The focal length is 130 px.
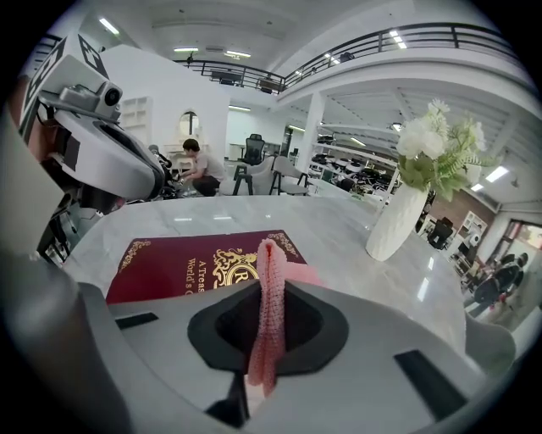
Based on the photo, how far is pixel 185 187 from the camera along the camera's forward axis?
208.0cm

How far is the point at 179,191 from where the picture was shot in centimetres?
194.9

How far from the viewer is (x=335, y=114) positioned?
11.101 ft

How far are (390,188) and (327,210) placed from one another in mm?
1666

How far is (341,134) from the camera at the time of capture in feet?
8.221

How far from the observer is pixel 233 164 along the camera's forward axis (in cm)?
415.5

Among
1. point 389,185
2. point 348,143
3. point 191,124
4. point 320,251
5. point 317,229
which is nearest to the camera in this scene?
point 320,251

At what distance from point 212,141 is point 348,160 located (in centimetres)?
310.8

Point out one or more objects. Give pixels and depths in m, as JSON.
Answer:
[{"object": "cloth", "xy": [268, 322], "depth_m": 0.076}, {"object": "book", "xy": [186, 264], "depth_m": 0.119}]

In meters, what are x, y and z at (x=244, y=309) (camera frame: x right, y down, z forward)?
(-0.017, 0.056, 0.065)

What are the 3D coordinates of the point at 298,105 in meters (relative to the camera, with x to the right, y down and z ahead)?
(0.818, -3.593, 3.363)

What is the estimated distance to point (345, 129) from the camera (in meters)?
2.076

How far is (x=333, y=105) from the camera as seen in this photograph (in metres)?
2.907

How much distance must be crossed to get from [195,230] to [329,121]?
5912 mm

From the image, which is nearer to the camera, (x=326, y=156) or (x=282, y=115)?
(x=326, y=156)

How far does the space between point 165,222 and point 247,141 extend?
361.3 cm

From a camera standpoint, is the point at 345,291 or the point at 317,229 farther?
the point at 317,229

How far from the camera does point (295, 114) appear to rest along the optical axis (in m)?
4.135
